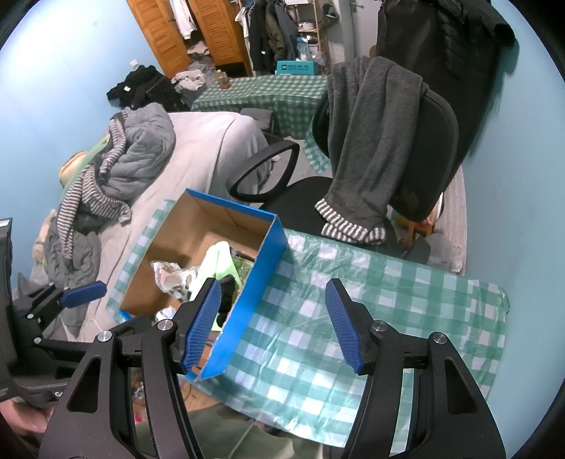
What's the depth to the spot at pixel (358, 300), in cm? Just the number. 37.1
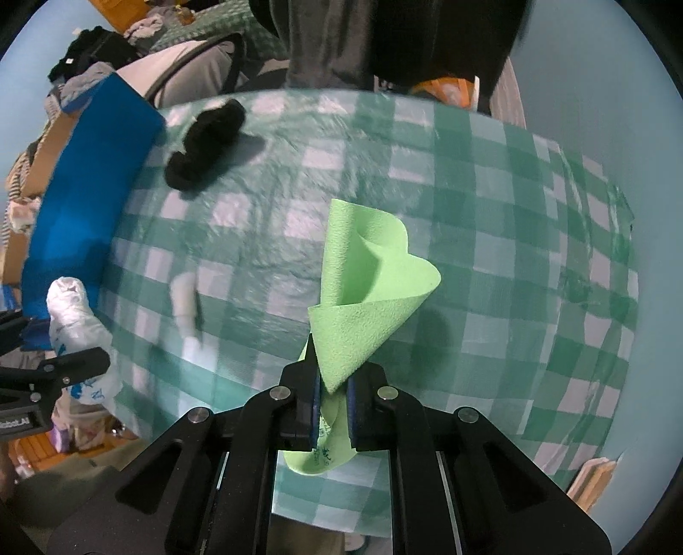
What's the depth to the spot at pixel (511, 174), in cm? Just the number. 17.2
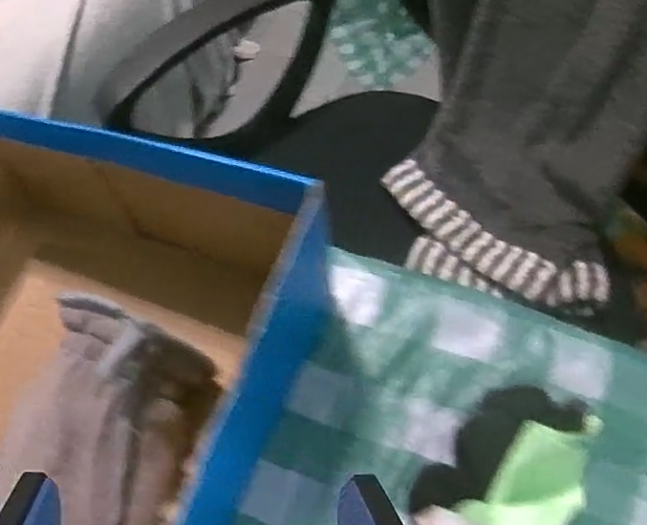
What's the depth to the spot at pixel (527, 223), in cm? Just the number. 58.0
